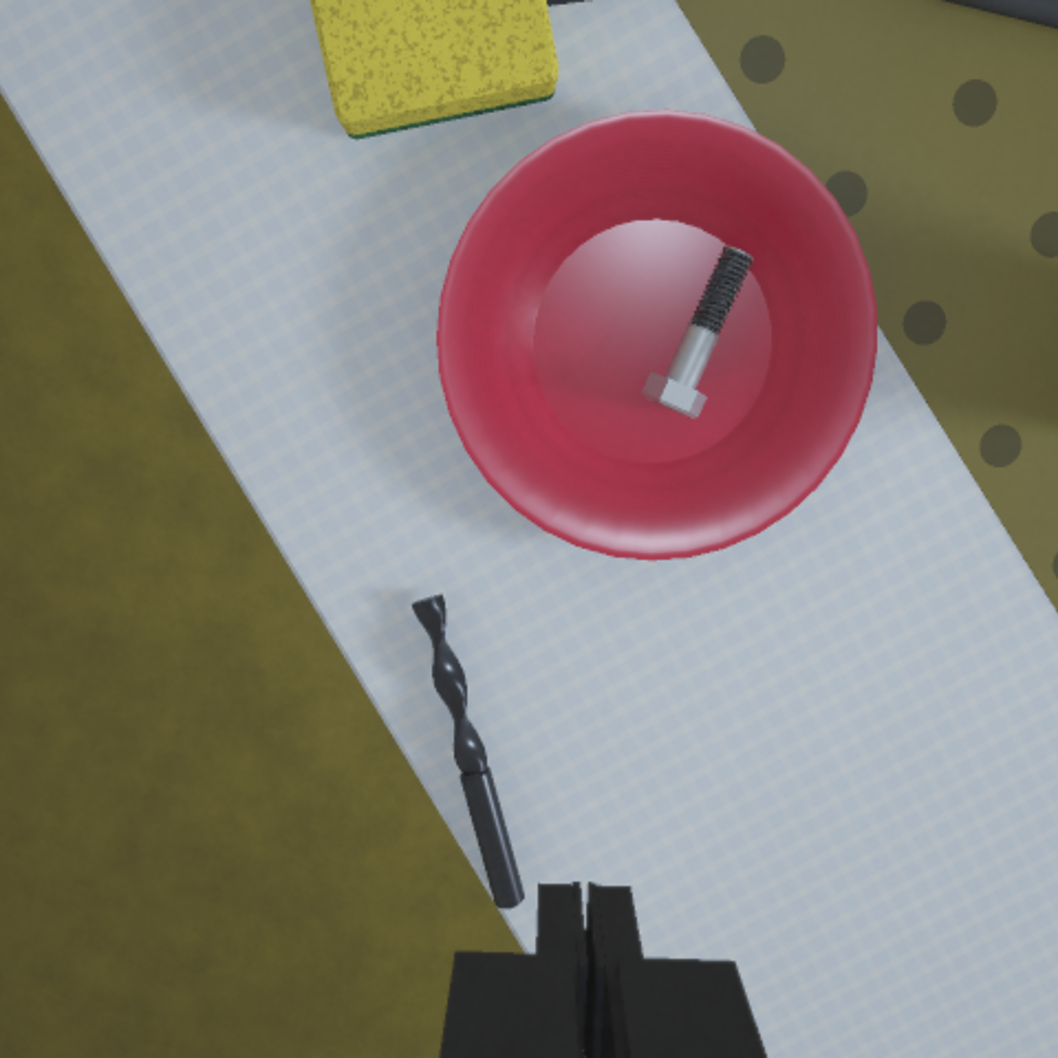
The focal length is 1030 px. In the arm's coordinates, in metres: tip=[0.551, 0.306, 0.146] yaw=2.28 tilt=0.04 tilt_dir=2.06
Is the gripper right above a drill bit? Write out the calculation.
Drill bit: pixel (472, 761)
Going straight down, the gripper lands at: (532, 620)
Offset right in the image ≈ -0.021 m
Offset up in the image ≈ -0.052 m
Image right, in the arm's axes = (cos(yaw), sin(yaw)) = (cos(2.28), sin(2.28)) = (-0.651, 0.759)
Image up, in the arm's axes = (-sin(yaw), cos(yaw)) = (-0.759, -0.651)
Move = offset right * image right + offset up * image up = -0.021 * (-0.651, 0.759) + (-0.052) * (-0.759, -0.651) = (0.053, 0.018) m
New position = tip + move = (0.551, 0.306) + (0.053, 0.018) = (0.604, 0.324) m
Distance to move = sqrt(0.053^2 + 0.018^2) = 0.056 m
Lined up (within 0.02 m)? 0.056 >= 0.02, so no
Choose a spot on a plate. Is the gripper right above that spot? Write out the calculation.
Plate: pixel (618, 309)
Going straight down, the gripper lands at: (532, 620)
Offset right in the image ≈ 0.025 m
Offset up in the image ≈ 0.113 m
Image right, in the arm's axes = (cos(yaw), sin(yaw)) = (cos(2.28), sin(2.28)) = (-0.651, 0.759)
Image up, in the arm's axes = (-sin(yaw), cos(yaw)) = (-0.759, -0.651)
Move = offset right * image right + offset up * image up = 0.025 * (-0.651, 0.759) + 0.113 * (-0.759, -0.651) = (-0.102, -0.055) m
New position = tip + move = (0.551, 0.306) + (-0.102, -0.055) = (0.449, 0.251) m
Distance to move = sqrt((-0.102)^2 + (-0.055)^2) = 0.116 m
Lined up (within 0.02 m)? 0.116 >= 0.02, so no
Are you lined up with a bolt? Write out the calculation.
Bolt: pixel (699, 338)
Going straight down, the gripper lands at: (532, 620)
Offset right in the image ≈ 0.052 m
Offset up in the image ≈ 0.105 m
Image right, in the arm's axes = (cos(yaw), sin(yaw)) = (cos(2.28), sin(2.28)) = (-0.651, 0.759)
Image up, in the arm's axes = (-sin(yaw), cos(yaw)) = (-0.759, -0.651)
Move = offset right * image right + offset up * image up = 0.052 * (-0.651, 0.759) + 0.105 * (-0.759, -0.651) = (-0.114, -0.029) m
New position = tip + move = (0.551, 0.306) + (-0.114, -0.029) = (0.437, 0.277) m
Distance to move = sqrt((-0.114)^2 + (-0.029)^2) = 0.118 m
Lined up (within 0.02 m)? 0.118 >= 0.02, so no
